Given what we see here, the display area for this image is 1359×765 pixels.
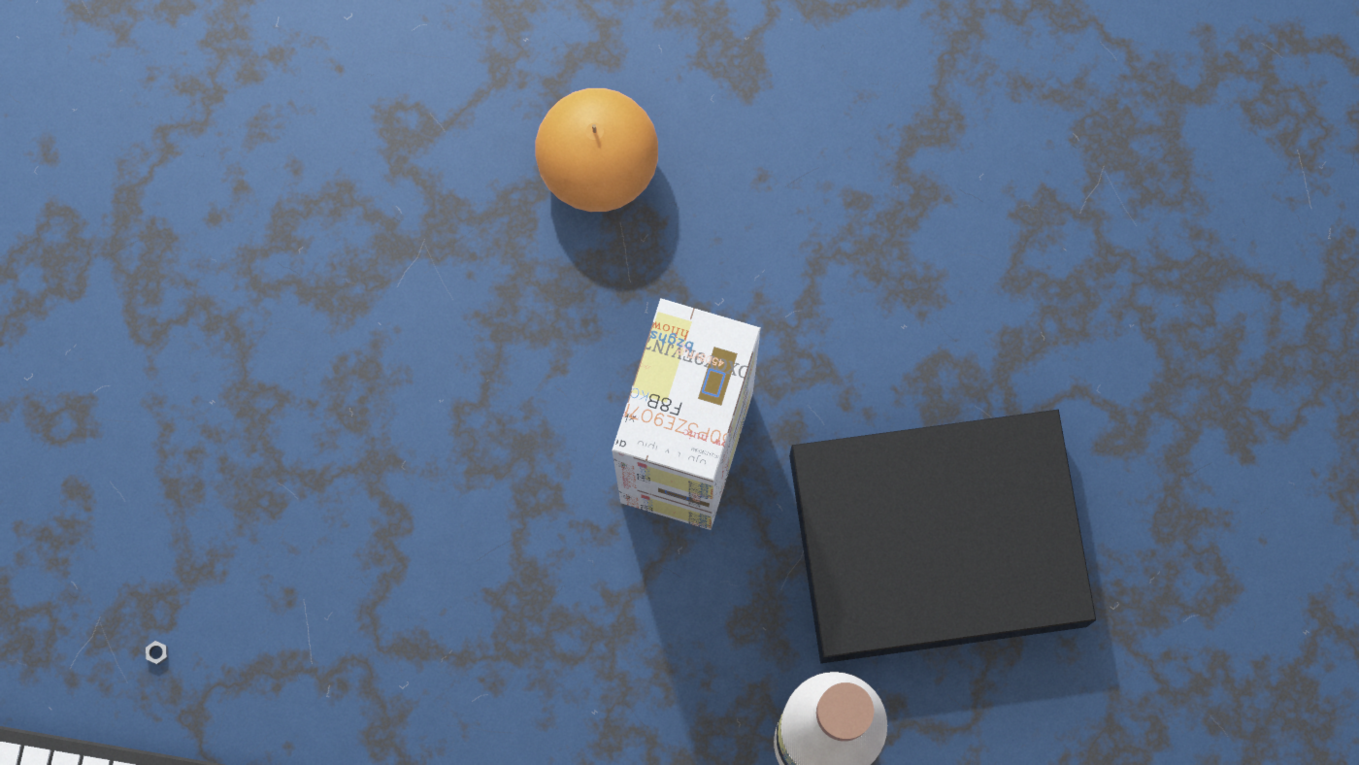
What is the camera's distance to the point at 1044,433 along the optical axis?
1.449 meters

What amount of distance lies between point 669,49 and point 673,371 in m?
0.316

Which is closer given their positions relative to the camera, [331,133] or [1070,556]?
[1070,556]

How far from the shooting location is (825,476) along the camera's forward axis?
1443 millimetres

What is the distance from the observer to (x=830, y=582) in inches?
56.20

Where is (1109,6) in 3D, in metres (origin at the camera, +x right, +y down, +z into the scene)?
(0.292, -0.256, 1.554)

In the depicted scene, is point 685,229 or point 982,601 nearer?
point 982,601

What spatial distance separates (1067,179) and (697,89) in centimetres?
25.5

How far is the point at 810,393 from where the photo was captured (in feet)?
4.898

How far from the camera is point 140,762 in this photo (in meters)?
1.427

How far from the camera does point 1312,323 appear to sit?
4.929ft

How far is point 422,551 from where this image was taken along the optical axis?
147.0 cm

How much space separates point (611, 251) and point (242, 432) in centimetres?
26.9

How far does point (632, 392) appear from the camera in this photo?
51.84 inches

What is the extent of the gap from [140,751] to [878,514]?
485 mm

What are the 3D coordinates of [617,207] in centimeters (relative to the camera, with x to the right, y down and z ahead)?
(-4.0, -11.4, 148.8)
